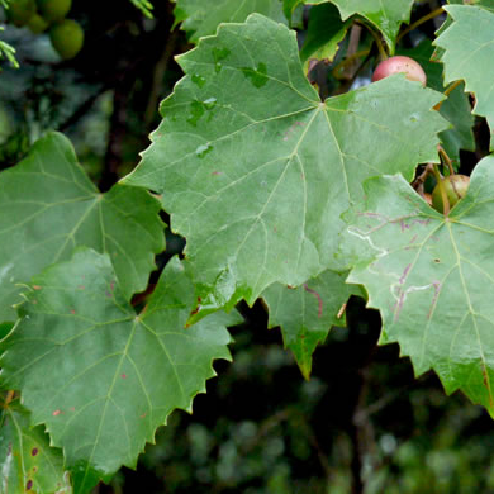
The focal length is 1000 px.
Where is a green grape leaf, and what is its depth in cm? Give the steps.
Location: (272, 158)
Opposite edges: (174, 224), (402, 75)
Apparent size = √((402 − 174)² + (224 − 75)²) = 272 px
Real size ≈ 9.9 cm
Distance = focal length × real size / apparent size = 1000 × 9.9 / 272 = 36.4 cm
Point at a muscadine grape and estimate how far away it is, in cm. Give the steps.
Location: (399, 67)
Opposite edges: (376, 67), (423, 70)
Apparent size = √((423 − 376)² + (70 − 67)²) = 47 px
Real size ≈ 1.7 cm
Distance = focal length × real size / apparent size = 1000 × 1.7 / 47 = 36.2 cm
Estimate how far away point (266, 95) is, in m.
0.37
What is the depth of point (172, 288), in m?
0.42
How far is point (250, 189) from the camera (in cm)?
36.5
